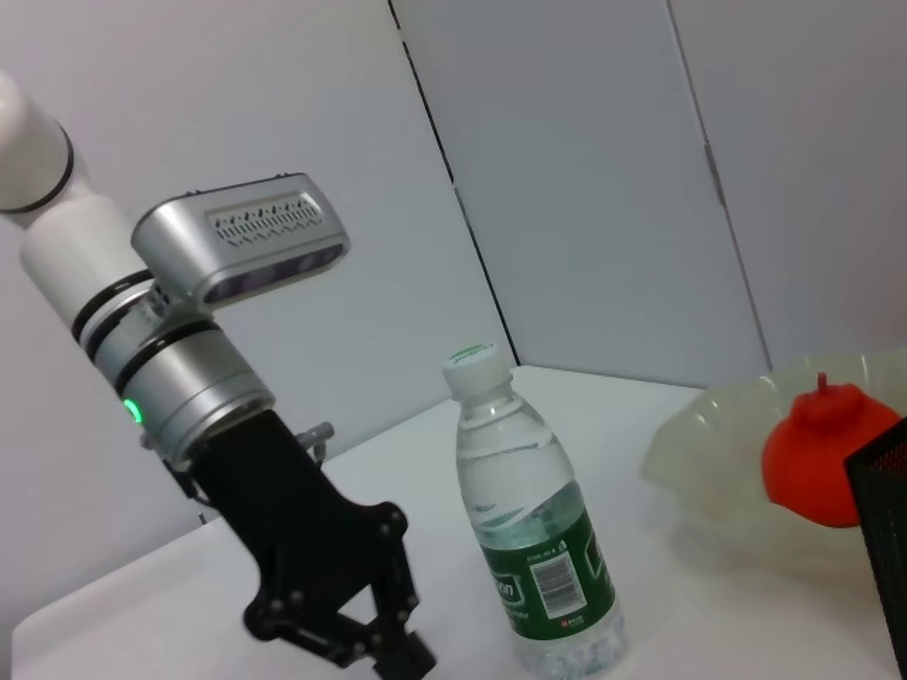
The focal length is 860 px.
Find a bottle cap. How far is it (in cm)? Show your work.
Pixel: (476, 369)
Edges: (446, 382), (505, 358)
Apparent size = sqrt((505 - 446)**2 + (382 - 358)**2) = 64 px
Physical size ~ 3.2 cm
Depth = focal length * physical size / apparent size = 860 * 3.2 / 64 = 43.0 cm
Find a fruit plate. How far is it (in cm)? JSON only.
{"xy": [703, 456], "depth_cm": 56.0}
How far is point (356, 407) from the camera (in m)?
0.970
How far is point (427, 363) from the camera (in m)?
1.003
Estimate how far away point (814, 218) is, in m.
0.588
